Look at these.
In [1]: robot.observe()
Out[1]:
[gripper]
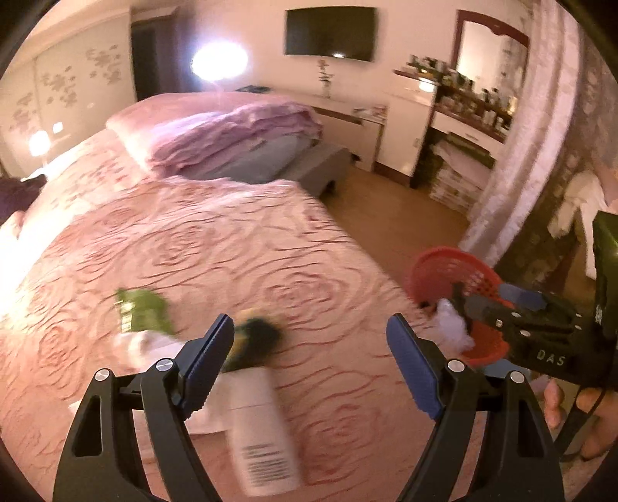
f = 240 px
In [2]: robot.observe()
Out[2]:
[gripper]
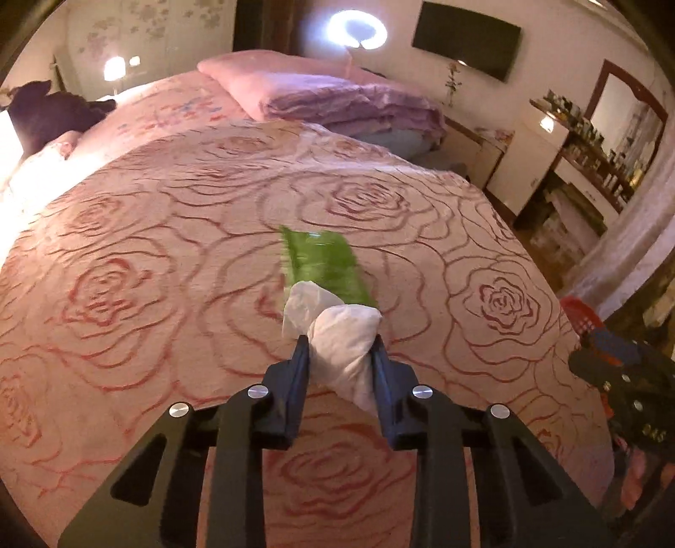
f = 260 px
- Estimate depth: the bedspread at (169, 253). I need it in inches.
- 6.0 in
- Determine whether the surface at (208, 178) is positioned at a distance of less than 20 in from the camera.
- yes
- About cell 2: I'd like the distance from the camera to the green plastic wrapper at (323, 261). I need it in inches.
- 5.6 in
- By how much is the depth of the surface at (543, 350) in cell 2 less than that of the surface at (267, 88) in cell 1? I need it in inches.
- 75.8 in
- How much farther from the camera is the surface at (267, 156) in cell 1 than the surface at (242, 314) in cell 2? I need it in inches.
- 30.3 in
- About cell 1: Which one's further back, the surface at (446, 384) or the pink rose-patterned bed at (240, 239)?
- the pink rose-patterned bed at (240, 239)
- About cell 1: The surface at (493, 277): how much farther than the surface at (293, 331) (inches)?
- 4.7 in
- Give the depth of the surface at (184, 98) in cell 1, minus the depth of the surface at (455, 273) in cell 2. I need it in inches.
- 35.8 in
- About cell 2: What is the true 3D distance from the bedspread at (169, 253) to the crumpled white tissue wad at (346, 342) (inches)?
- 5.3 in
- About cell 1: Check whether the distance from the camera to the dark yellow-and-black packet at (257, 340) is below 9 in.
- yes
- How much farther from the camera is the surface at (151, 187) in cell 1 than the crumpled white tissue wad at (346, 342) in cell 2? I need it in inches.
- 10.2 in
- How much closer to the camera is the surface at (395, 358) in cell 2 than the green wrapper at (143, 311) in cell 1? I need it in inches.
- 1.2 in
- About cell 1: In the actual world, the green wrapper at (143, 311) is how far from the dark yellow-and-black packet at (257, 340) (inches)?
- 4.4 in
